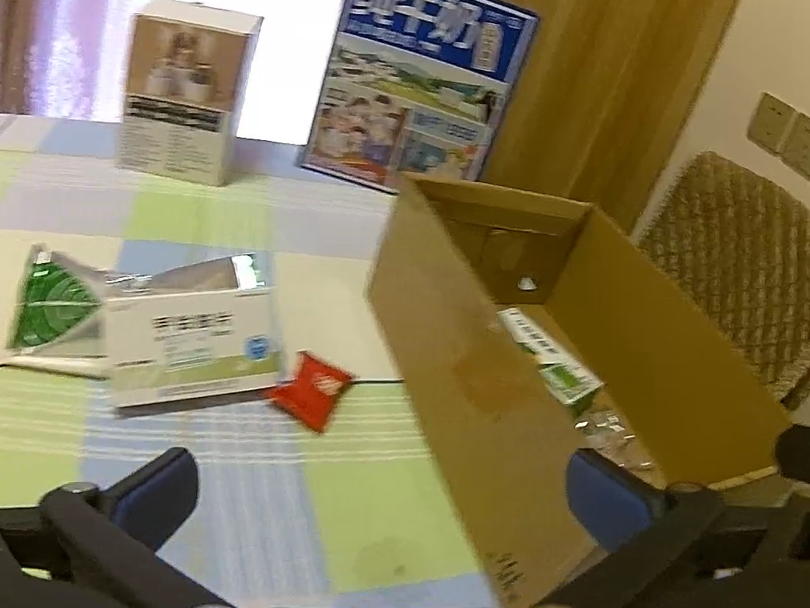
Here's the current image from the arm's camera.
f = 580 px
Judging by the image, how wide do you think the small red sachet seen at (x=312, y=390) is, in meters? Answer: 0.037 meters
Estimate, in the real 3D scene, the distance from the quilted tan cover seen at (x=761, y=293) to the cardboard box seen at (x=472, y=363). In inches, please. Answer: 25.3 inches
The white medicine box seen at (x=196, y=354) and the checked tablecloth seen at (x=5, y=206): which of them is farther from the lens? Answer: The checked tablecloth
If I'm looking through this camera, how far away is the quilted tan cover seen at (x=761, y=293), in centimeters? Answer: 73.9 centimeters
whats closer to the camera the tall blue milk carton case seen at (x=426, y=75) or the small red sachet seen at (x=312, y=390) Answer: The small red sachet
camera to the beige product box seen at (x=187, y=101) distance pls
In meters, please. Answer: 0.552 meters
